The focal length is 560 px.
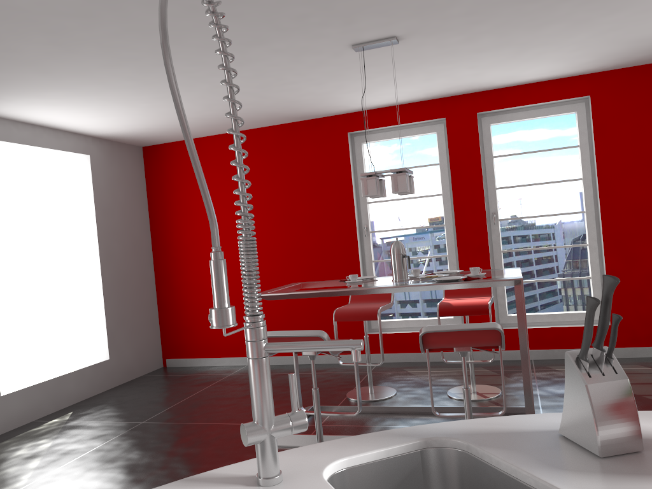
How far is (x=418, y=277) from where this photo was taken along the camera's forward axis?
3.73 m

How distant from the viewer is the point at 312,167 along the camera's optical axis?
5989mm

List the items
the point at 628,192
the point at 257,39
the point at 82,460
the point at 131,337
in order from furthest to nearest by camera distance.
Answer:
the point at 131,337 > the point at 628,192 > the point at 82,460 > the point at 257,39

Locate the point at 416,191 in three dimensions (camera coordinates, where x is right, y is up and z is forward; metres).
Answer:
(0.92, 0.54, 5.78)

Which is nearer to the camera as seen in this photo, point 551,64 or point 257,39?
point 257,39

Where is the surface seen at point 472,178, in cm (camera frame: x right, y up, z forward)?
(142, 64, 549)

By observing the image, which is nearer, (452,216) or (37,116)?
(37,116)

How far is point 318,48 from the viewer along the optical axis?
3.78 m

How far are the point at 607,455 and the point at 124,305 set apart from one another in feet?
18.8

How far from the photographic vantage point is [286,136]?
6064mm

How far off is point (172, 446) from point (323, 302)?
2.49m

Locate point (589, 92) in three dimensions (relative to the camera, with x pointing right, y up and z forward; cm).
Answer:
(240, 139, 514)

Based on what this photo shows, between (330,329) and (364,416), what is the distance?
6.21 ft

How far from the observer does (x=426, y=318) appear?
5798mm

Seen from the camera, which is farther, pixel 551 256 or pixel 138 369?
pixel 138 369

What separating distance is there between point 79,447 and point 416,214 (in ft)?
12.0

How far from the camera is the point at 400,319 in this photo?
5882 mm

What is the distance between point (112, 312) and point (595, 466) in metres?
5.62

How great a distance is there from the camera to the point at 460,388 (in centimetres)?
460

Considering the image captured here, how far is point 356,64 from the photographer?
4223mm

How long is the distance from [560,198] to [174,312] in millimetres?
4348

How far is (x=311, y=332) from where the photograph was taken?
2.92m

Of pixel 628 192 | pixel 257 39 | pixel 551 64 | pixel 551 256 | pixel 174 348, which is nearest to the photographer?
pixel 257 39
